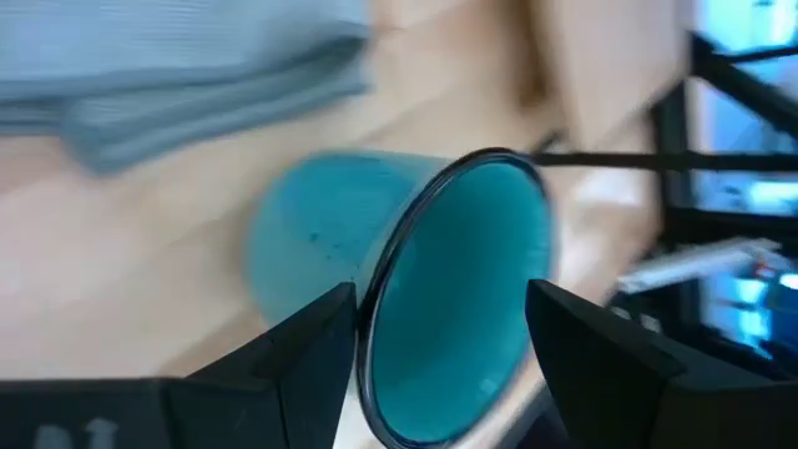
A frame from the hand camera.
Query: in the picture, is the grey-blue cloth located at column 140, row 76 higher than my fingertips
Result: yes
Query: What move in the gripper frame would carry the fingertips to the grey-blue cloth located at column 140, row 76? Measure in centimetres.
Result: 10.6 to the left, 5.8 up, 5.8 forward
